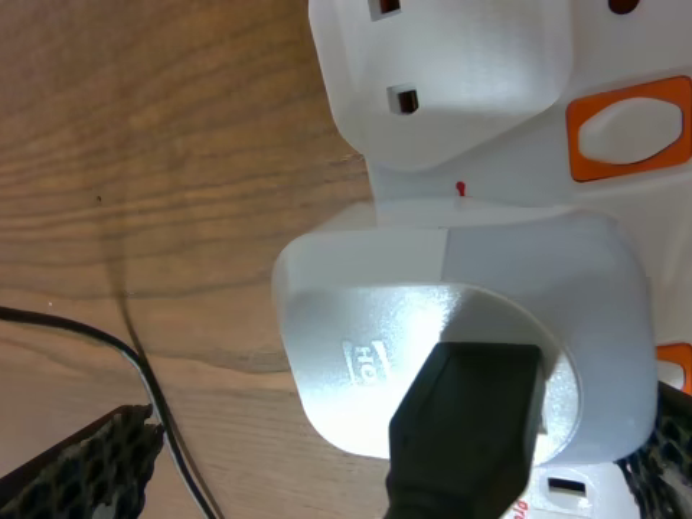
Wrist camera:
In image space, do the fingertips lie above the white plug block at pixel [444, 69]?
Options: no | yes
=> no
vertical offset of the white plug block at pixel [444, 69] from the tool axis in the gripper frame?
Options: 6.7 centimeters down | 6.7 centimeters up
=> 6.7 centimeters up
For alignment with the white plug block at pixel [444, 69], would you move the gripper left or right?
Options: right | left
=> right
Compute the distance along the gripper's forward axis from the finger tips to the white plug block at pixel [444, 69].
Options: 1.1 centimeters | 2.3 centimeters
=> 2.3 centimeters
